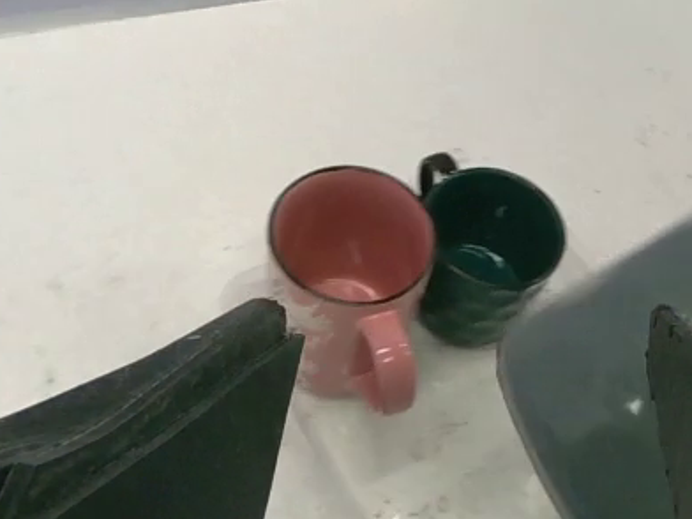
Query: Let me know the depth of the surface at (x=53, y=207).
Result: 537 millimeters
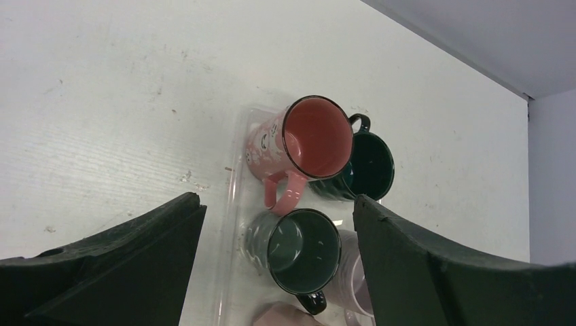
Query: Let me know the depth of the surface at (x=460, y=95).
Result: 614 millimeters
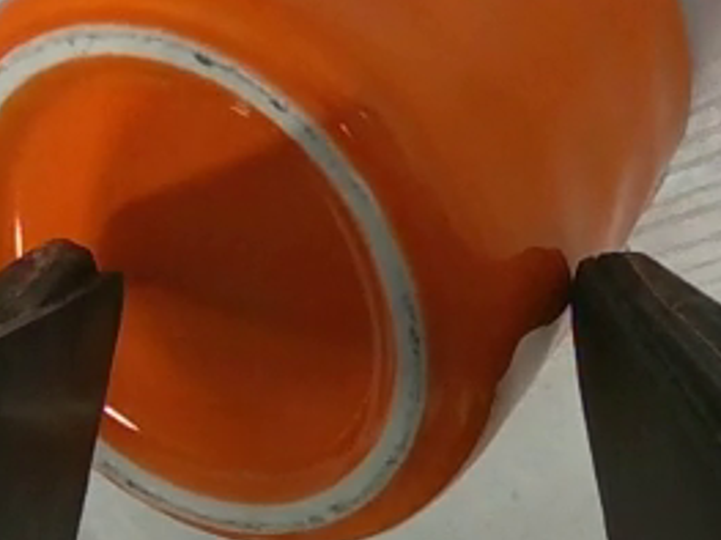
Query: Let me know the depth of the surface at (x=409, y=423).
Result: 135 millimeters
